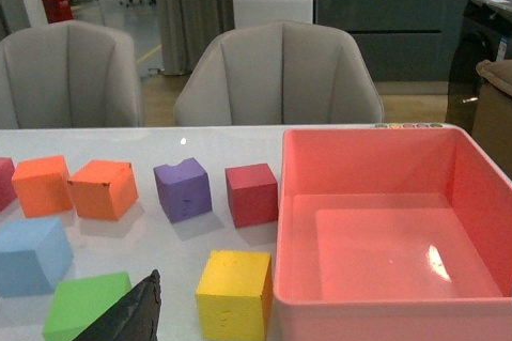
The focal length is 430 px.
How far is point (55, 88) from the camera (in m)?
1.06
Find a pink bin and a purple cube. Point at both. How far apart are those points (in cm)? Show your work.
Pink bin: at (406, 236), depth ≈ 53.7 cm
Purple cube: at (183, 186), depth ≈ 55.9 cm
Gap across the image ≈ 29.4 cm
Depth gap = 55.9 - 53.7 = 2.2 cm
Distance = sqrt(gap across the image^2 + depth gap^2) = sqrt(29.4^2 + 2.2^2) = 29.5 cm
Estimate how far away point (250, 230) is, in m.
0.56
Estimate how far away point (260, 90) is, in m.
1.06
